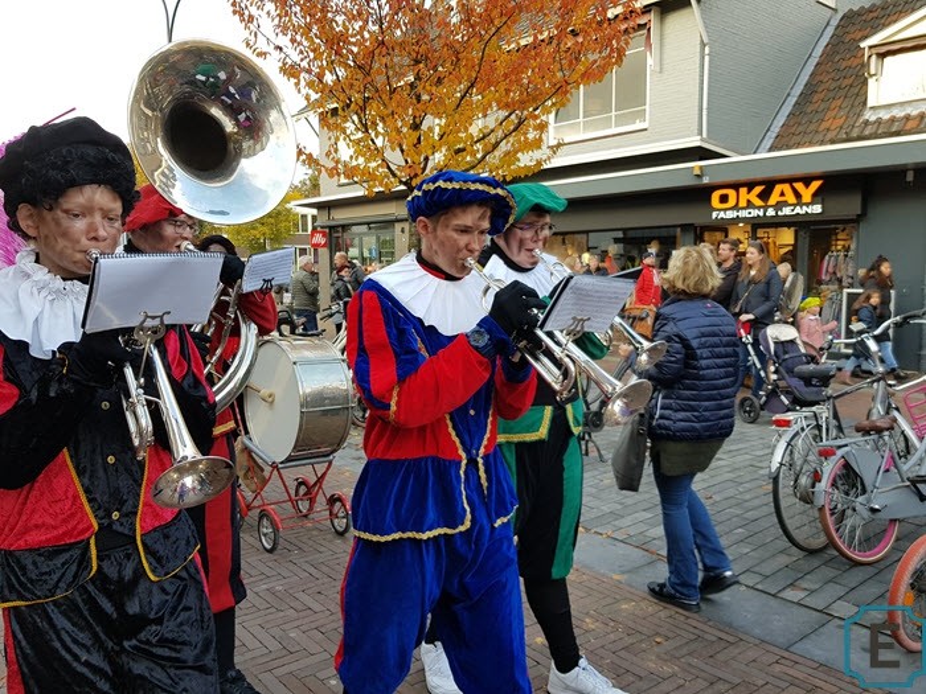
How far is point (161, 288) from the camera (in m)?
1.557
